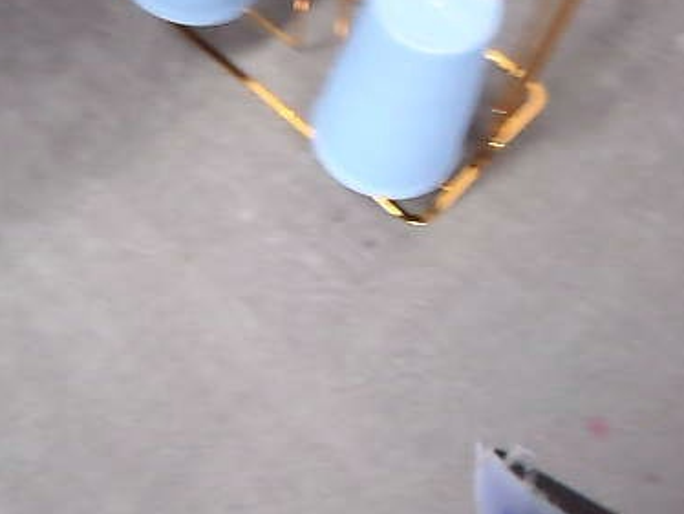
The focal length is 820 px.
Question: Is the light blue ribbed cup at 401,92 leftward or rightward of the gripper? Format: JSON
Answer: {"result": "right"}

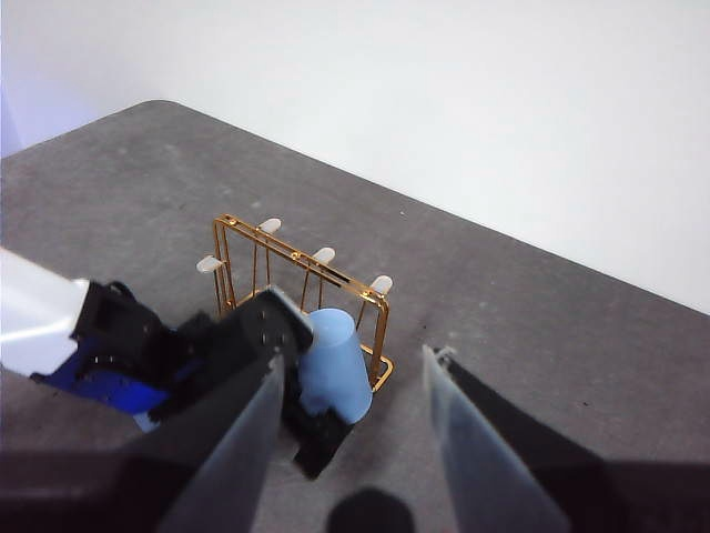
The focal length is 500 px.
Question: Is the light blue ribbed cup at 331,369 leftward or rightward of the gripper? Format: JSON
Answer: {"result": "left"}

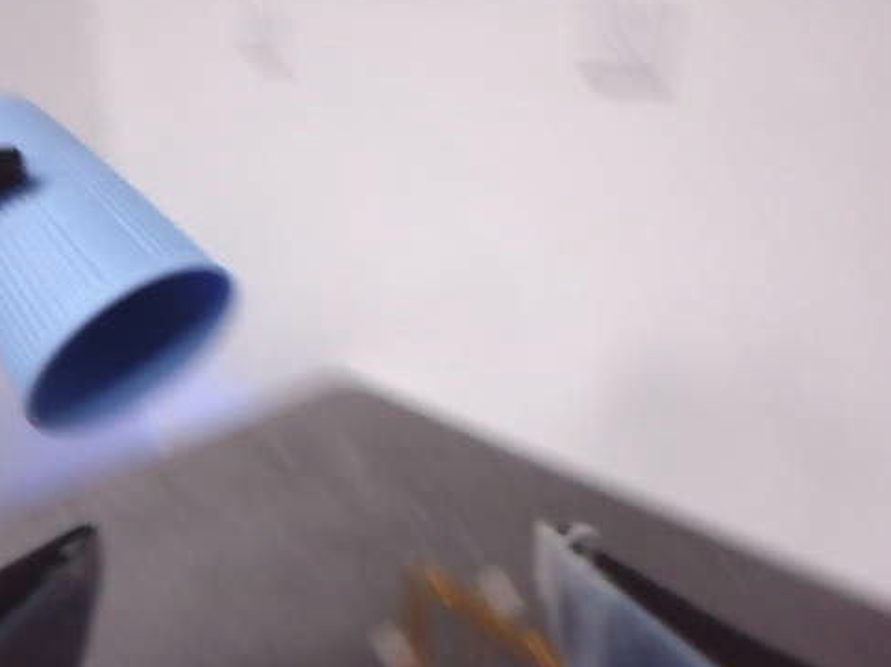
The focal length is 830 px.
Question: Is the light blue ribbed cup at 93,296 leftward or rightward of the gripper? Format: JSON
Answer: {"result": "left"}

